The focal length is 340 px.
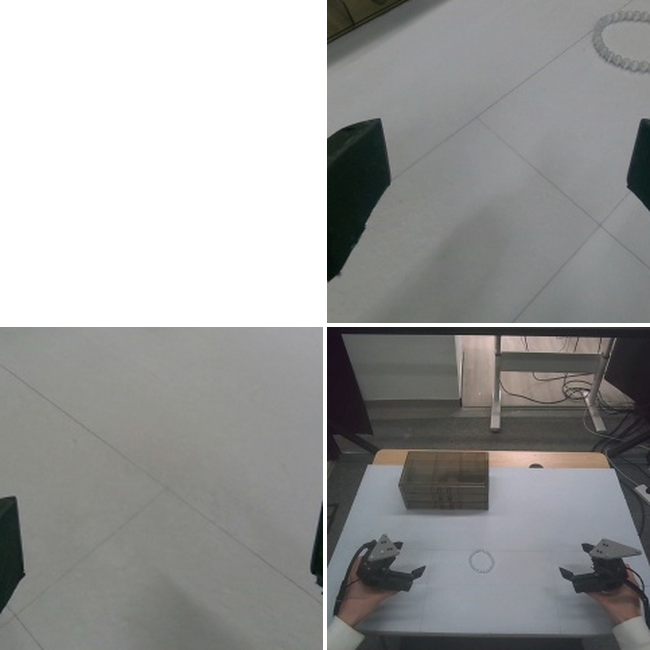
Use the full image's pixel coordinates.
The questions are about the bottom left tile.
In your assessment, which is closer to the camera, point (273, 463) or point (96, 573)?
point (96, 573)

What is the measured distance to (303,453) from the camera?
0.206 m

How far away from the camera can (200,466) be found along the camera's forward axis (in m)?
0.192

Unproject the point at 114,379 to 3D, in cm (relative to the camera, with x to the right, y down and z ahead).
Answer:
(-3.2, -7.4, 23.2)

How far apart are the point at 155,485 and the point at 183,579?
53 millimetres

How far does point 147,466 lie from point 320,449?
10.5 cm

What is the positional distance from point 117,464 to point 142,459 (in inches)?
0.57

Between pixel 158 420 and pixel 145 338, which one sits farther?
pixel 145 338

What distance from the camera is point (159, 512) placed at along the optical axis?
0.171 meters

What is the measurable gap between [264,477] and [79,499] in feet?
0.327

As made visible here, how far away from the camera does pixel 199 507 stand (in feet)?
0.574

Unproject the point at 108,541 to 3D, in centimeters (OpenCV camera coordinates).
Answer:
(-2.5, 2.5, 15.8)

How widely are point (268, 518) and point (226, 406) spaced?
0.085 meters

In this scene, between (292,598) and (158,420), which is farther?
(158,420)

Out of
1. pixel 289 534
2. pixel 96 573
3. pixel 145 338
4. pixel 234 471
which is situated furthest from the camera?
pixel 145 338

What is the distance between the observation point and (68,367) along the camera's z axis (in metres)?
0.237

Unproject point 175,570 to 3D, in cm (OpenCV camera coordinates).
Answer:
(0.6, 3.6, 15.3)

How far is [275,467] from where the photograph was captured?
0.197 metres

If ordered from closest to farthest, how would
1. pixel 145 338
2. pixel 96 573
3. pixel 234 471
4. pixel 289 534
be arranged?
1. pixel 96 573
2. pixel 289 534
3. pixel 234 471
4. pixel 145 338

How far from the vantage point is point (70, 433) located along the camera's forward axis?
0.198 meters

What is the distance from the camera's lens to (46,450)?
0.188 metres

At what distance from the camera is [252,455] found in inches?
7.91

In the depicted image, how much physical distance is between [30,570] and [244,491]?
113 millimetres
